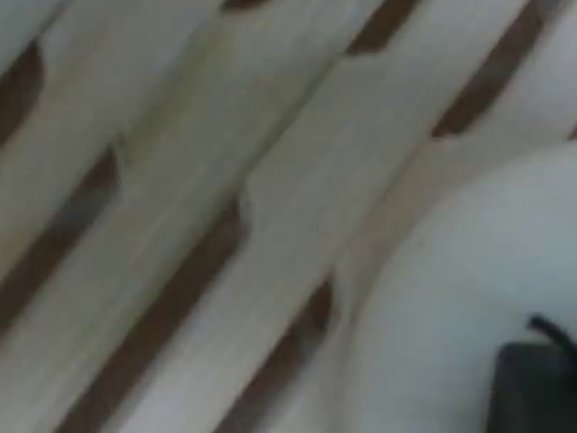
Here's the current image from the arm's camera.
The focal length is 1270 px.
The real-world distance between the slats @ (x=69, y=26) and pixel (x=320, y=202) is approximately 34 mm.
The straight-line distance between pixel (x=74, y=267) and pixel (x=251, y=226) is 20 mm.
Looking through the camera, the slats @ (x=69, y=26) are about 132 mm away.
The distance from the camera to pixel (x=240, y=430) comes out to 140 mm.
From where the picture was taken, pixel (x=74, y=267) is about 133 mm away.
